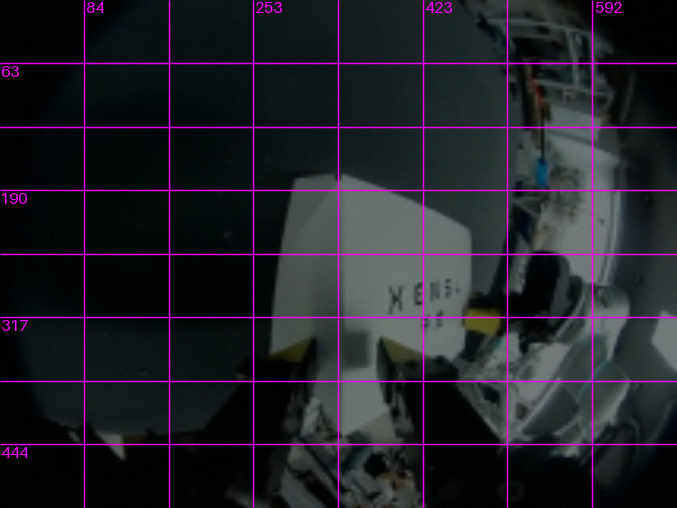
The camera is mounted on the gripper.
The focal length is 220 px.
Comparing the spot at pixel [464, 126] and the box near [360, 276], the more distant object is the spot at pixel [464, 126].
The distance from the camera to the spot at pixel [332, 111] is 12.4 cm.
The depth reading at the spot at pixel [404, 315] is 13.7 cm.
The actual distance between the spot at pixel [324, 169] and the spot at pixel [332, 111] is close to 4.2 cm.
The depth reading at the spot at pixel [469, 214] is 30.4 cm.
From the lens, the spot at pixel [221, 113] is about 8.4 cm away.
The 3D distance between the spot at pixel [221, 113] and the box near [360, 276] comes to 11.4 cm.
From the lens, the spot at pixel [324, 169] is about 13.6 cm away.
